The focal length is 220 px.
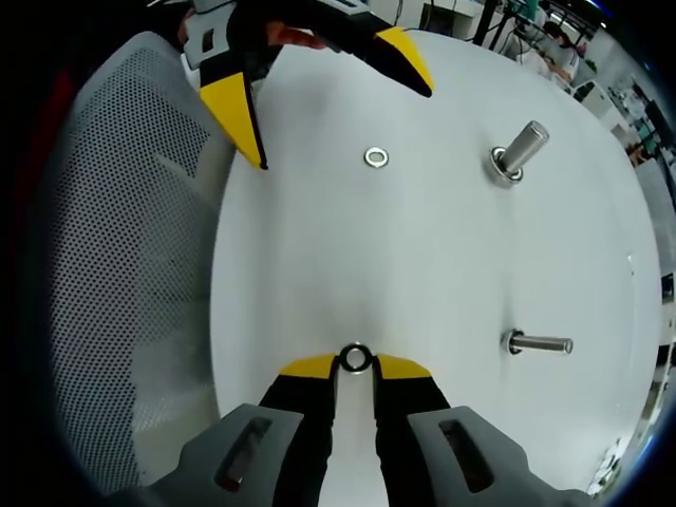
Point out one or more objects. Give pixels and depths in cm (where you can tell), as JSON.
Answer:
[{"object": "thin small bolt", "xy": [536, 342]}, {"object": "loose washer", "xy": [377, 157], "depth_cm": 15.8}, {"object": "grey mesh chair", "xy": [138, 265]}]

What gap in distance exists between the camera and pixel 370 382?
0.12m

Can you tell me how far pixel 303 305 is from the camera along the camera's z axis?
0.14 meters

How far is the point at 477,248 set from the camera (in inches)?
5.54

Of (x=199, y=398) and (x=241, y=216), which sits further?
(x=199, y=398)

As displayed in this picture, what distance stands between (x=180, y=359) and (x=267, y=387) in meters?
0.13

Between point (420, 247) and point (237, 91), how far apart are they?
0.14 meters

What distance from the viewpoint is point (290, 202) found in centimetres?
15.1

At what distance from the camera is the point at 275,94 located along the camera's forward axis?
183mm

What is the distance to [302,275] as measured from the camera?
140mm

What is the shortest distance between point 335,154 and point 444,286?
4.89 inches

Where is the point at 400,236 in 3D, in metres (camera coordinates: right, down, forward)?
(0.036, -0.015, 0.144)

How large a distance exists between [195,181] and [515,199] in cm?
29.1

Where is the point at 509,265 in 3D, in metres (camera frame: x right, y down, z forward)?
(0.124, 0.005, 0.137)

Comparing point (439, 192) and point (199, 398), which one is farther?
point (199, 398)

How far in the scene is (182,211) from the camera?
0.16m

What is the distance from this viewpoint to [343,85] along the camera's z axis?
0.18m

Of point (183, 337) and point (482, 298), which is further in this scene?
point (183, 337)
